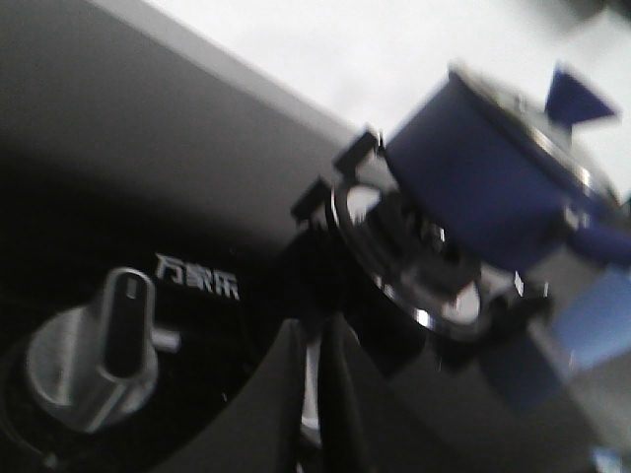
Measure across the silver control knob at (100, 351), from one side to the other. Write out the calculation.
Physical size ≈ 4.0 cm
Edge pixels: (69, 310), (142, 405)
Size in pixels = √((142 - 69)² + (405 - 310)²) = 120 px
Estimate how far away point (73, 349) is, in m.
0.153
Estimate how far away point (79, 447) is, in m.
0.154
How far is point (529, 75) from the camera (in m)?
0.656
